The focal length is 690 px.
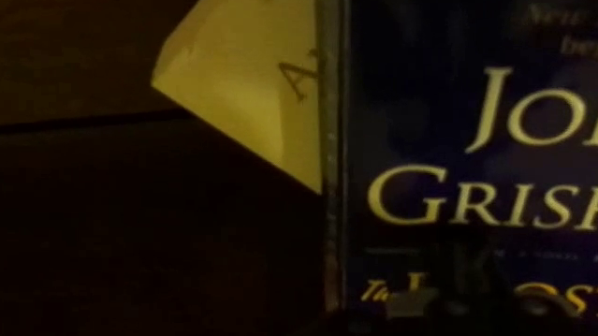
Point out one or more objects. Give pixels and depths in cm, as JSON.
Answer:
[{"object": "blue cover", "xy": [576, 40], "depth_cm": 12.3}]

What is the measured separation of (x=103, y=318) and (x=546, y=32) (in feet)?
0.753

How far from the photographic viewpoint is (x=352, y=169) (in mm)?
150

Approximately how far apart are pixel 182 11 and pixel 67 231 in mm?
106

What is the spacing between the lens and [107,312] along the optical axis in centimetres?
28.9

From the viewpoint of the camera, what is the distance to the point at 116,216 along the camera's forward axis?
25.0cm

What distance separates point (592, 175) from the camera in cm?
14.5

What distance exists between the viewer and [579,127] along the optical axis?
5.37 inches

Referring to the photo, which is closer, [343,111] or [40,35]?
[343,111]

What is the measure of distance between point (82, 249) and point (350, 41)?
0.563 ft

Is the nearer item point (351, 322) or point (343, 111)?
point (351, 322)

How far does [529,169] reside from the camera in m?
0.146

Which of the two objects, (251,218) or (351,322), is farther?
(251,218)

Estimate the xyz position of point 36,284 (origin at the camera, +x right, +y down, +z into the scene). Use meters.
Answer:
(-0.104, 0.047, 0.279)

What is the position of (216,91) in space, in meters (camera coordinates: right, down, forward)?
(-0.021, -0.020, 0.179)

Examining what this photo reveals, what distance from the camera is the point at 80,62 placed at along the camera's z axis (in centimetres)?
20.8

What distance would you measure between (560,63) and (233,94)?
0.277ft

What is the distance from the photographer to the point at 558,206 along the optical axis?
15.2 centimetres
